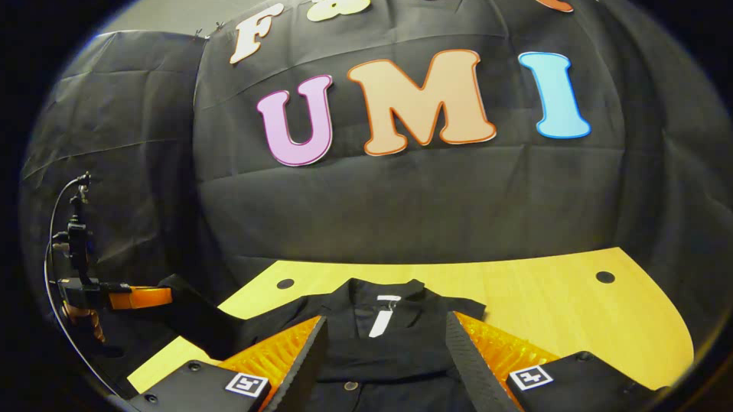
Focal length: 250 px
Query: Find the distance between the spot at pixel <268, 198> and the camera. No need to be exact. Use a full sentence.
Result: Seen from the camera, the spot at pixel <268, 198> lies at a depth of 854 millimeters.
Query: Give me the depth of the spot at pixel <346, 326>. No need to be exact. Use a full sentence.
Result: From the lens, the spot at pixel <346, 326> is about 441 millimeters away.
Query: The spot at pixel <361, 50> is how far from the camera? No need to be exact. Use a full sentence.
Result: The picture puts the spot at pixel <361, 50> at a depth of 626 millimeters.
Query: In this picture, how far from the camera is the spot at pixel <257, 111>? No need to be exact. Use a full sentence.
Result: The z-distance from the camera to the spot at pixel <257, 111> is 795 millimeters.
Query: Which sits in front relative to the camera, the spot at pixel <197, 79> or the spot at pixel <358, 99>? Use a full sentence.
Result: Of the spot at pixel <197, 79> and the spot at pixel <358, 99>, nearest the camera position is the spot at pixel <358, 99>.
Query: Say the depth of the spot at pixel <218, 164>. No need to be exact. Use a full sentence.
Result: The spot at pixel <218, 164> has a depth from the camera of 911 millimeters.
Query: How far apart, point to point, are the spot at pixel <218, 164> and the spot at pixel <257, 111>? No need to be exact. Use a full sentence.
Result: The spot at pixel <218, 164> and the spot at pixel <257, 111> are 310 millimeters apart.
